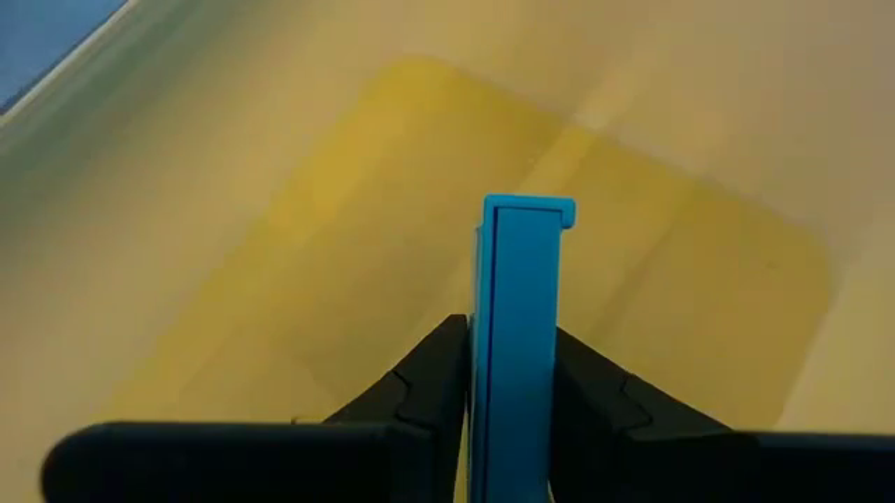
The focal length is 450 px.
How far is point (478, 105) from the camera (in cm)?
16.3
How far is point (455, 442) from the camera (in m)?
0.079
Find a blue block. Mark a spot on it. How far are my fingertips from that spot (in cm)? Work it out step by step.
Where the fingertips would meet: pixel (493, 335), depth: about 11.0 cm
Blue block: pixel (526, 221), depth: about 8.2 cm
Forward = object depth - fingertip depth = 8.2 - 11.0 = -2.8 cm
Right of the fingertips: about 0.3 cm
Down from the fingertips: about -2.5 cm
Distance = sqrt(forward^2 + right^2 + down^2) = sqrt((-2.8)^2 + 0.3^2 + (-2.5)^2) = 3.8 cm
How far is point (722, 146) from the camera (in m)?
0.148
